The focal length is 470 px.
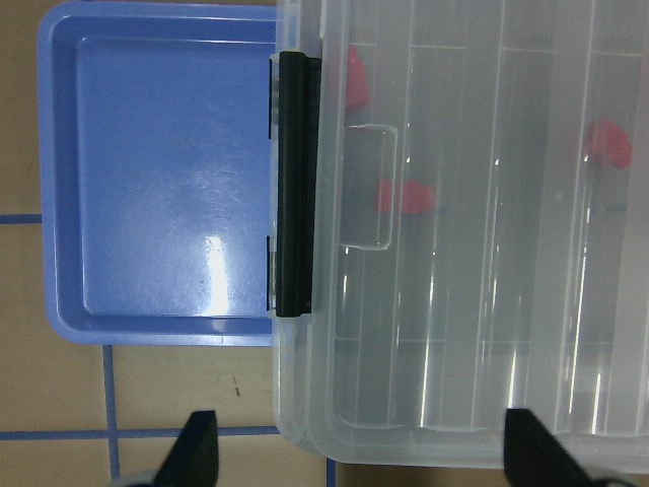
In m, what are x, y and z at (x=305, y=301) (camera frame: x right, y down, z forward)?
(-0.016, 0.041, 0.326)

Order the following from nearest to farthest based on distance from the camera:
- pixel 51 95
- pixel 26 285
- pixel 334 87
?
pixel 334 87
pixel 51 95
pixel 26 285

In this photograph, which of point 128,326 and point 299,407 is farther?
point 128,326

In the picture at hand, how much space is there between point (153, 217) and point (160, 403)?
202mm

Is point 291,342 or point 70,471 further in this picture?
point 70,471

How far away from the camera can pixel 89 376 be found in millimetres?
504

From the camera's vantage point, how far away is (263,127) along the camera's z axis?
480 millimetres

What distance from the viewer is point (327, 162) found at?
325mm

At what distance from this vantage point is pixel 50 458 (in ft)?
1.681

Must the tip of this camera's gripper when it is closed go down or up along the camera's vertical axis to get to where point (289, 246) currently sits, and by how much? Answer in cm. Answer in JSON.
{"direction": "up", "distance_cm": 5.6}

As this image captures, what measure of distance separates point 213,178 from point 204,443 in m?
0.386

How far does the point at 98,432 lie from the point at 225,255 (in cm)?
24.2

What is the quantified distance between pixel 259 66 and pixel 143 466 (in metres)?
0.447

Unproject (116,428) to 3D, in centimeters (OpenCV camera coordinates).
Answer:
(-23.2, 20.2, 51.1)

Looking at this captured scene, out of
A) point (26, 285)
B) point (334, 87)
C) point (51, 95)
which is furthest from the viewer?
point (26, 285)

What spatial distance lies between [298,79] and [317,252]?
0.116 m

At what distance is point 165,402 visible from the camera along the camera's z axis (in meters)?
0.509

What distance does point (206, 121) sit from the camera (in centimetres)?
47.9

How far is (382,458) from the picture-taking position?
1.093 ft

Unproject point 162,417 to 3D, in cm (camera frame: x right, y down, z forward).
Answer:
(-18.1, 19.0, 51.1)

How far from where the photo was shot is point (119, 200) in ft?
1.589

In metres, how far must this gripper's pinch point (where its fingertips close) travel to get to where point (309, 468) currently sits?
0.408

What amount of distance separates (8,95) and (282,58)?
1.107ft

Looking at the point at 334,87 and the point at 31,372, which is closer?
the point at 334,87

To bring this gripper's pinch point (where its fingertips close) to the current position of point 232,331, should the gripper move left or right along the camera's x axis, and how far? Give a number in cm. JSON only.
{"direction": "left", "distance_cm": 11.1}

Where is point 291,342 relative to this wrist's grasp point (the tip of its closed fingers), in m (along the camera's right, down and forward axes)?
(-0.038, 0.011, 0.168)

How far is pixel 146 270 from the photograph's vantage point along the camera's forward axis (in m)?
0.492
